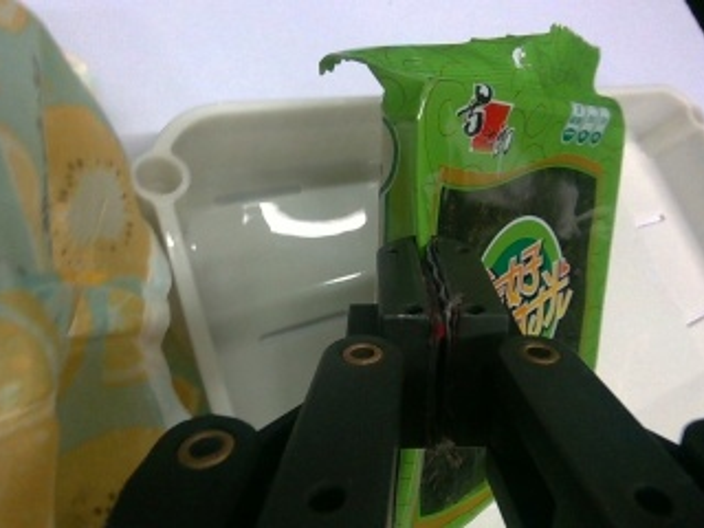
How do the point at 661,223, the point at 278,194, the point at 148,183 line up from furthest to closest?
the point at 661,223 > the point at 278,194 > the point at 148,183

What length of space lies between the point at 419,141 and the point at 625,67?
325 mm

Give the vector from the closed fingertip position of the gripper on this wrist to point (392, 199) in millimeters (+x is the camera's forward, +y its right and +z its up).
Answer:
(4, -6, 23)

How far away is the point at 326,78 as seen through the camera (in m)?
0.23

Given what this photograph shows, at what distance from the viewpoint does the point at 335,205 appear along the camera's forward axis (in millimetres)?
206

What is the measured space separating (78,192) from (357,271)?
0.11 metres

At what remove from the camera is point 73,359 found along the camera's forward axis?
10.8 cm

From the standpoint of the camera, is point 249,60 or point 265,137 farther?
point 249,60

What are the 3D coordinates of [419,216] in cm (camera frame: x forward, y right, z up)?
(11.1, 1.6, 1.1)

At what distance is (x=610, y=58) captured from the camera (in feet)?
1.11

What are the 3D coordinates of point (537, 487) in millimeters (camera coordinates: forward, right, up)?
(64, 26, -31)

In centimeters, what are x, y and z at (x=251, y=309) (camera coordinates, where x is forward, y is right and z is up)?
(17.7, -3.6, -1.7)

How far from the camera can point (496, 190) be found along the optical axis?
0.420ft

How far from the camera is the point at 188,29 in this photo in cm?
21.0

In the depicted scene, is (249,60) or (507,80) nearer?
(507,80)

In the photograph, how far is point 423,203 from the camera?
11.1 centimetres

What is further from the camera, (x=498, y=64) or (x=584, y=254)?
(x=584, y=254)

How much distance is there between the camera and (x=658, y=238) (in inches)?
11.01

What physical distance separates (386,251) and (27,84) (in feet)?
0.24

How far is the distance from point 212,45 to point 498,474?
0.21m

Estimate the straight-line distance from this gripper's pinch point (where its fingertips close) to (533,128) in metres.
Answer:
0.06

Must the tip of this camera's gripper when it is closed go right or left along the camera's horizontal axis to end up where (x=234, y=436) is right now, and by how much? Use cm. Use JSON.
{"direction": "left", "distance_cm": 3.1}

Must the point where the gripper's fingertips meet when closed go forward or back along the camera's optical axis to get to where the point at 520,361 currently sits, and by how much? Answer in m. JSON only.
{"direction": "back", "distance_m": 0.041}

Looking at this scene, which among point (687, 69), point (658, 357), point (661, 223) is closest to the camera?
point (658, 357)

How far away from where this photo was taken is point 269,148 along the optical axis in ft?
0.59

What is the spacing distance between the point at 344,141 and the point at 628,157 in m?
0.21

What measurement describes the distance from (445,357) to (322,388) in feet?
0.08
